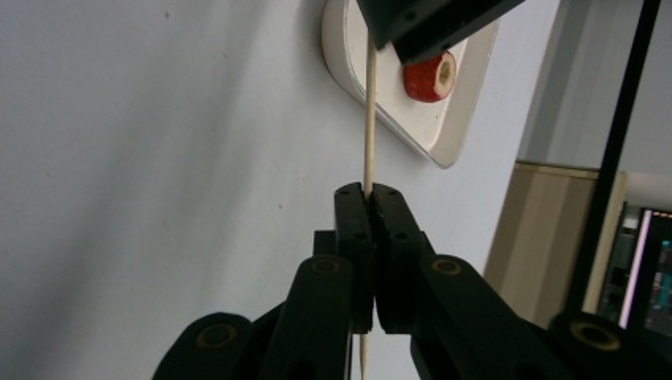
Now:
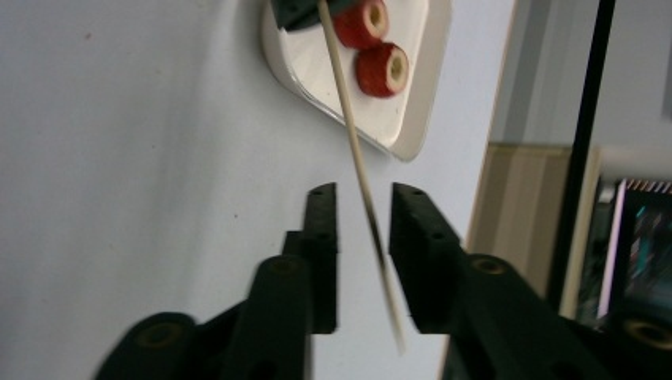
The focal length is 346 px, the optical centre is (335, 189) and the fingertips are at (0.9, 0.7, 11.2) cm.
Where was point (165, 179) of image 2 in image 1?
[220, 164]
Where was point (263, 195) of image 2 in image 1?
[308, 189]
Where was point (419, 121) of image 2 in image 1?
[458, 128]
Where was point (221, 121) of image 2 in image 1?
[276, 111]
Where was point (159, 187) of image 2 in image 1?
[214, 172]
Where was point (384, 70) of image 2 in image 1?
[434, 73]
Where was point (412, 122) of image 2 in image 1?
[451, 129]
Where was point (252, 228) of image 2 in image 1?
[295, 221]
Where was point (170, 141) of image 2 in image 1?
[229, 127]
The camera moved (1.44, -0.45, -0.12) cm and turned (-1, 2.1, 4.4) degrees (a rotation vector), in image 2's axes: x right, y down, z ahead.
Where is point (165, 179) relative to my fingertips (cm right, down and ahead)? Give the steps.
Match in image 1: (220, 164)
Lens distortion: small
Corrected for the turn = (220, 164) rotated by (1, -2.1, -4.4) degrees = (204, 167)
Parallax in x = 204 - 165 = 39 px
Pixels from centre = 204 - 335 = -131 px
Depth = (focal length * move right - pixels from centre * move ahead) / parallax = (346 * 1.44 - (-131) * (-0.12)) / 39 = (498.24 - 15.72) / 39 = 482.52 / 39 = 12.4 cm
Right of the camera = (x - centre x) * depth / focal length = (165 - 335) * 12.4 / 346 = -6.1 cm
Down from the camera = (y - centre y) * depth / focal length = (179 - 189) * 12.4 / 346 = -0.4 cm
From the fingertips = (right, down, depth) - fingertips = (-6.1, -0.4, 12.4) - (0.9, 0.7, 11.2) = (-7.0, -1.1, 1.2) cm
Between the fingers? no
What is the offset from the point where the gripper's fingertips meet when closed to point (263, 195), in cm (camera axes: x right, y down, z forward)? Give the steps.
Match in image 1: (308, 189)
Lens distortion: small
Corrected for the turn = (308, 189) rotated by (1, -2.1, -4.4) degrees = (295, 186)
Parallax in x = 295 - 263 = 32 px
Pixels from centre = 295 - 335 = -40 px
Depth = (focal length * move right - pixels from centre * move ahead) / parallax = (346 * 1.44 - (-40) * (-0.12)) / 32 = (498.24 - 4.8) / 32 = 493.44 / 32 = 15.4 cm
Right of the camera = (x - centre x) * depth / focal length = (263 - 335) * 15.4 / 346 = -3.2 cm
Down from the camera = (y - centre y) * depth / focal length = (195 - 189) * 15.4 / 346 = 0.3 cm
From the fingertips = (right, down, depth) - fingertips = (-3.2, 0.3, 15.4) - (0.9, 0.7, 11.2) = (-4.1, -0.4, 4.2) cm
Between the fingers? no
